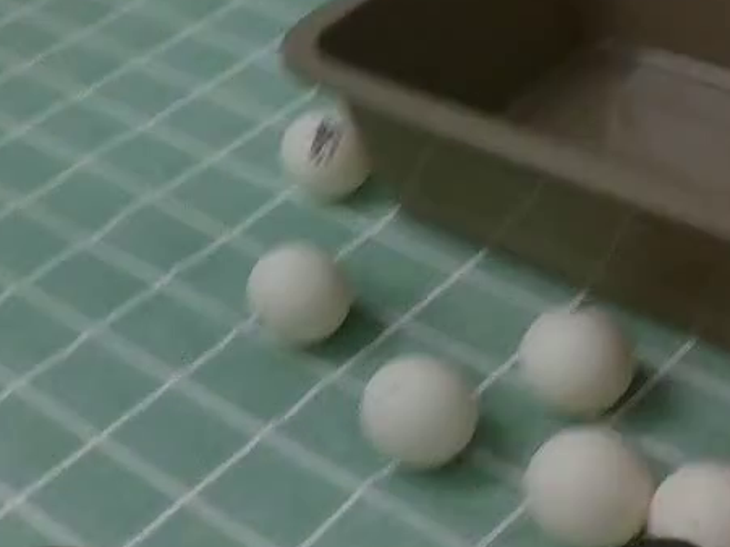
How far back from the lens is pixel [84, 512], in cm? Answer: 51.4cm
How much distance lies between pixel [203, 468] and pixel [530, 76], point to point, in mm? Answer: 268mm
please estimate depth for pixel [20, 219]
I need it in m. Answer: 0.656m
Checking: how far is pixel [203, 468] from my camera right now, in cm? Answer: 52.4cm
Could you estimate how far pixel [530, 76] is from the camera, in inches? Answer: 27.2in
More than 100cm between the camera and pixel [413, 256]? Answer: No
